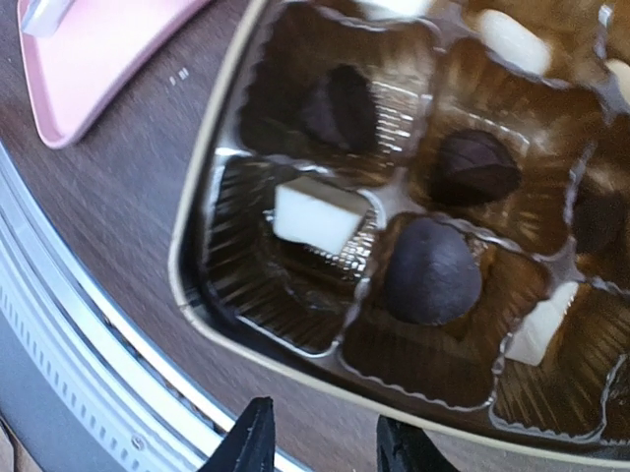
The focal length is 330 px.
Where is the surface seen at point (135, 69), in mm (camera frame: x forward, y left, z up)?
(134, 91, 81)

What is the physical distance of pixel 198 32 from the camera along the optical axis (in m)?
0.134

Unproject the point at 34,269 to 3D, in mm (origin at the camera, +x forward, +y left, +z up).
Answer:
(180, 208, -26)

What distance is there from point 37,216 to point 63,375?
0.383ft

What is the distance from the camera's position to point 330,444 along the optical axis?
0.138m

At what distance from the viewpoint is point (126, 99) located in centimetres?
14.8

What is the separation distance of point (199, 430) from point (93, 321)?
0.301 feet

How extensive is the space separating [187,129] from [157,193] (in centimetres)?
3.4

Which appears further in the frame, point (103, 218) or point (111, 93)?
point (103, 218)

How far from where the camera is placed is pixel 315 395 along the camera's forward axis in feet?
0.450

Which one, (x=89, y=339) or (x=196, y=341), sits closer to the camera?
(x=196, y=341)

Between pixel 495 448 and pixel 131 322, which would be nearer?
pixel 495 448

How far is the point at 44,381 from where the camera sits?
0.189 meters

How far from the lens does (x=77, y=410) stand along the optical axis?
181 millimetres

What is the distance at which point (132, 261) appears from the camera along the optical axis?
154 mm

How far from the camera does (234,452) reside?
0.062 m

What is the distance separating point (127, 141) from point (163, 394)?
139 mm

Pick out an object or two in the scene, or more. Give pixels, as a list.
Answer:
- cream-white chocolate block [315, 215]
